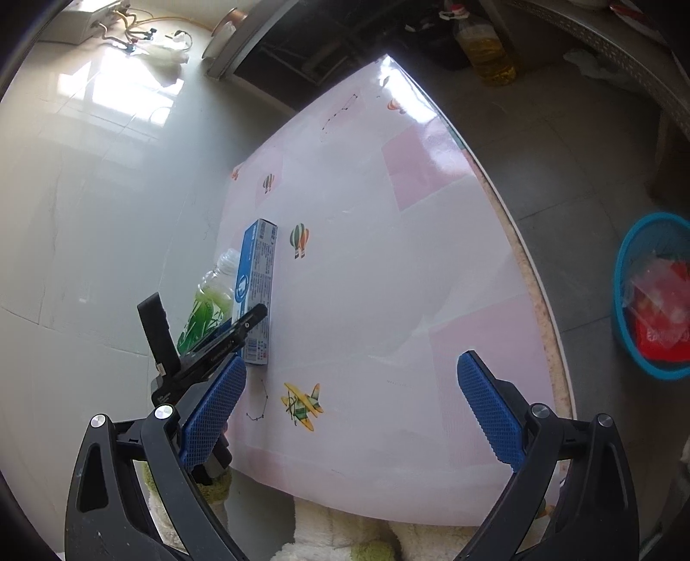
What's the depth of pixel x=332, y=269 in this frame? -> About 25.8 cm.
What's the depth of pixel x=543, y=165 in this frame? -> About 52.1 cm.
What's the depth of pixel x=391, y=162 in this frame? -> About 23.9 cm.
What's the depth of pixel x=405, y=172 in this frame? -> About 22.3 cm.
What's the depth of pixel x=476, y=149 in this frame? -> About 68.0 cm.
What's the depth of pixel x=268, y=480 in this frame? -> About 24.4 cm.
